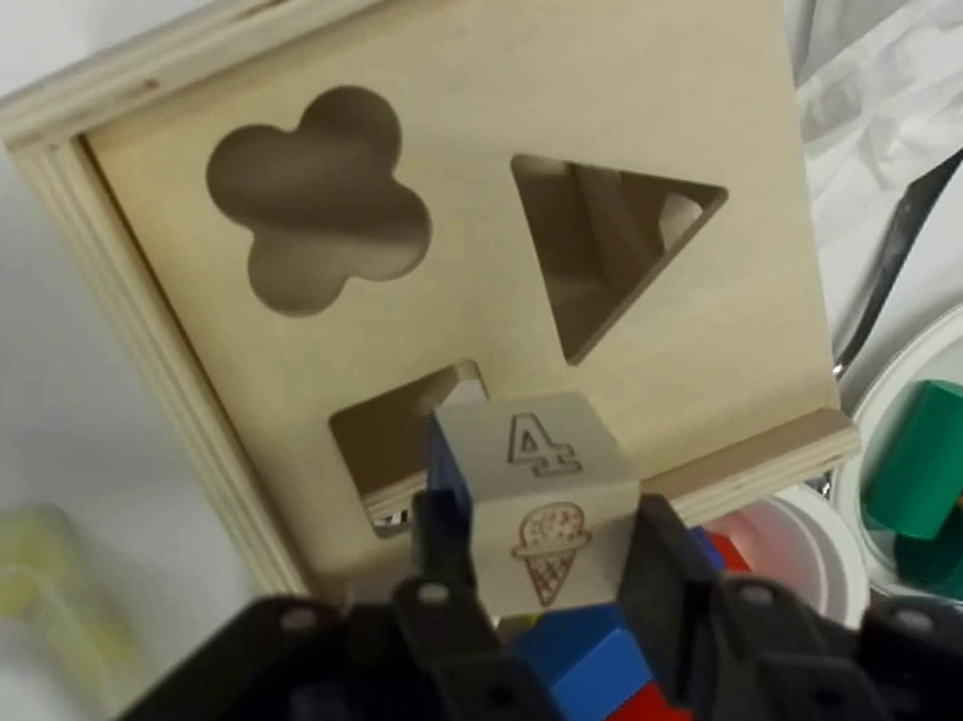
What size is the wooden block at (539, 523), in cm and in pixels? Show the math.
Real span ≈ 3.9 cm
Edges: (523, 400), (550, 607)
Apparent span = √((550 − 523)² + (607 − 400)²) = 209 px
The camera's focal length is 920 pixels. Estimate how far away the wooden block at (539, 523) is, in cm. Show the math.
Depth = focal length × real span ÷ apparent span = 920 × 3.9 ÷ 209 = 17.2 cm
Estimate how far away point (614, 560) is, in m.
0.162
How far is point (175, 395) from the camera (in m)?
0.191
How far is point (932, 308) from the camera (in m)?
0.367
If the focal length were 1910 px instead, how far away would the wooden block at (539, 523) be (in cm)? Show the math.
Depth = focal length × real span ÷ apparent span = 1910 × 3.9 ÷ 209 = 35.6 cm
